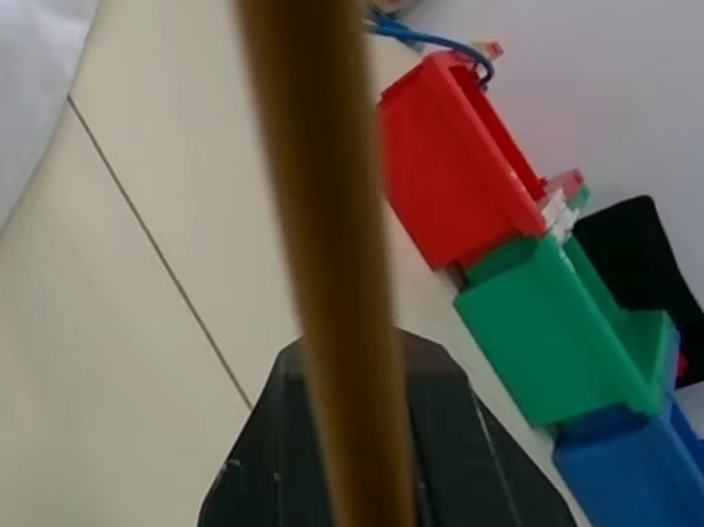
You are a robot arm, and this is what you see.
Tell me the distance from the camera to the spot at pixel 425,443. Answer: 6.8 cm
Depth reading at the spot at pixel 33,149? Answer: 24.9 cm
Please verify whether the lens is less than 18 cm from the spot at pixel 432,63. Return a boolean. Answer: false
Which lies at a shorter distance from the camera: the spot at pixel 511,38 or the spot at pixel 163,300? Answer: the spot at pixel 163,300
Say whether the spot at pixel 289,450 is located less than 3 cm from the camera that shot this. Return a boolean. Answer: false
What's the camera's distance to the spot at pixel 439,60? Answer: 43.0 cm
